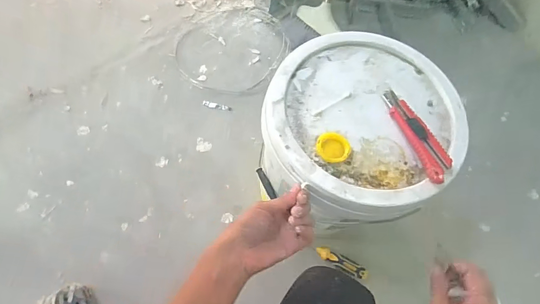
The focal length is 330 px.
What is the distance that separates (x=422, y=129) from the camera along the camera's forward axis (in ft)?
1.57

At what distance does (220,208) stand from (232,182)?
0.248 feet

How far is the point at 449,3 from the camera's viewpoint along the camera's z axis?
3.483 feet

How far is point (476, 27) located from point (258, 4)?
670 millimetres

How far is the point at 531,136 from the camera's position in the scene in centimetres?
95.5

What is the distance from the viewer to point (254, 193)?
806 mm

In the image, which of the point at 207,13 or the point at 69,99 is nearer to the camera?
the point at 69,99

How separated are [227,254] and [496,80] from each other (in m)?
0.96

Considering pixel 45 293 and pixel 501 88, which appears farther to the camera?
pixel 501 88

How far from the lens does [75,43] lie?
93.6 cm

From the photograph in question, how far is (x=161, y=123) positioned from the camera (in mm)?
833

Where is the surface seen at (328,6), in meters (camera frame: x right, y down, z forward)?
(0.145, -0.376, 0.873)

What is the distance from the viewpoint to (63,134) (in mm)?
775

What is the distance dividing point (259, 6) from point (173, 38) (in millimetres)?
277

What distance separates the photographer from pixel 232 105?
88.6 centimetres

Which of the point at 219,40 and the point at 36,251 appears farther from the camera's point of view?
the point at 219,40

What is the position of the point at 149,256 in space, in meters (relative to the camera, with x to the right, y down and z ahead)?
(-0.271, 0.234, 0.707)

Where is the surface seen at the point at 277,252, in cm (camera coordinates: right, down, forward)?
(0.7, 13.0, 42.3)

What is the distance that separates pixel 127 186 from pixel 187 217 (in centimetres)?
17.0

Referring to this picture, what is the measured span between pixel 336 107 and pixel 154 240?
503 millimetres

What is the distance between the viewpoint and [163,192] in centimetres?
77.1

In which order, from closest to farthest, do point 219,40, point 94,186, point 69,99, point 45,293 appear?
point 45,293 → point 94,186 → point 69,99 → point 219,40

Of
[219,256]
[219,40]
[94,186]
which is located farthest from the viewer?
[219,40]
